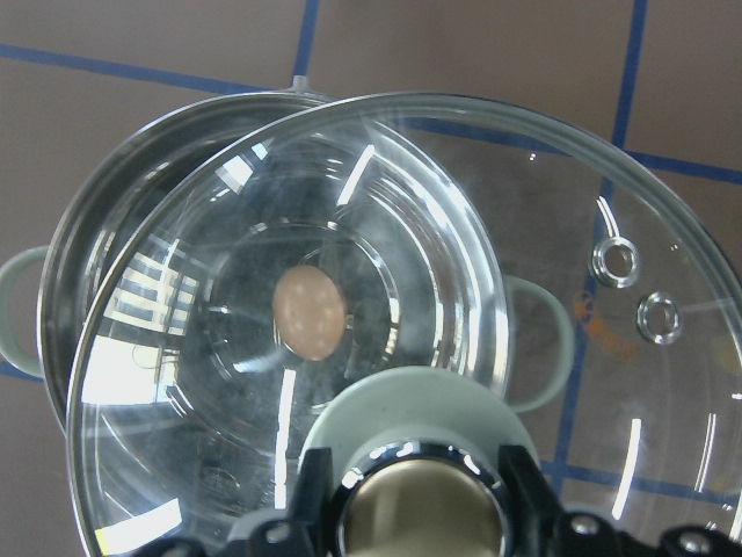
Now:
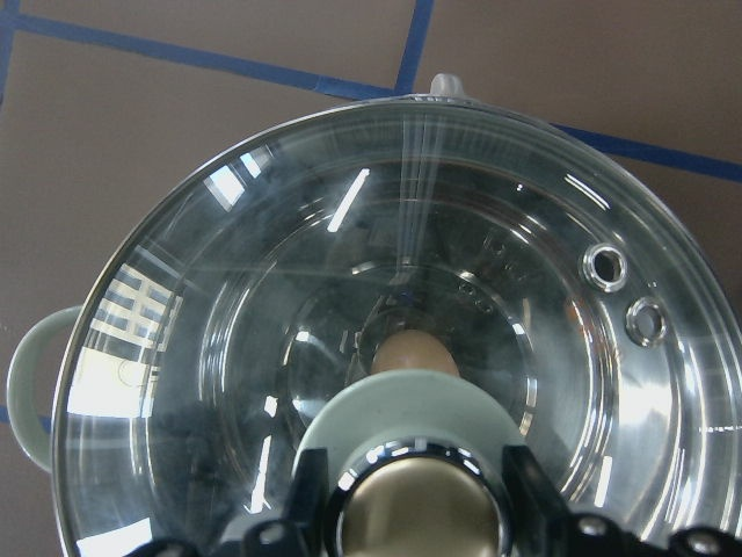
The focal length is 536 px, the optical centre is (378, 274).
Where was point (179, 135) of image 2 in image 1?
[121, 133]
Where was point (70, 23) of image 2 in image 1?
[32, 49]
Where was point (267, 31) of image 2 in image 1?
[188, 50]
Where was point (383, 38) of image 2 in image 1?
[279, 53]
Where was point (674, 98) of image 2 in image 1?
[505, 90]
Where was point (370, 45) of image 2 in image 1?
[269, 58]
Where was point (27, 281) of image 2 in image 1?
[2, 254]
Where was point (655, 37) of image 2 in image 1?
[489, 44]
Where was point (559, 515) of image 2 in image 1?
on the gripper
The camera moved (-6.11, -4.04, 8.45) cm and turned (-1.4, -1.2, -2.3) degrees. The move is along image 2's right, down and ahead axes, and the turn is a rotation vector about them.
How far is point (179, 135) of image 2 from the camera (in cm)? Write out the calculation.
Match in image 1: (121, 133)
Lens distortion: small
With the camera's turn undone = (121, 133) rotated by (1.4, 1.2, 2.3) degrees = (139, 110)
Disparity in x = 139 - 179 = -40 px
Pixels from centre = 139 - 378 = -239 px
Depth = (focal length * move right - pixels from centre * move ahead) / disparity = (536 * (-6.11) - (-239) * 8.45) / (-40) = (-3274.96 - (-2019.55)) / (-40) = -1255.41 / (-40) = 31.4 cm
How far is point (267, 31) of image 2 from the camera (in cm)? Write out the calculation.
Match in image 1: (188, 50)
Lens distortion: small
With the camera's turn undone = (188, 50) rotated by (1.4, 1.2, 2.3) degrees = (208, 29)
Disparity in x = 208 - 267 = -59 px
Pixels from centre = 208 - 378 = -170 px
Depth = (focal length * move right - pixels from centre * move ahead) / disparity = (536 * (-6.11) - (-170) * 8.45) / (-59) = (-3274.96 - (-1436.5)) / (-59) = -1838.46 / (-59) = 31.2 cm
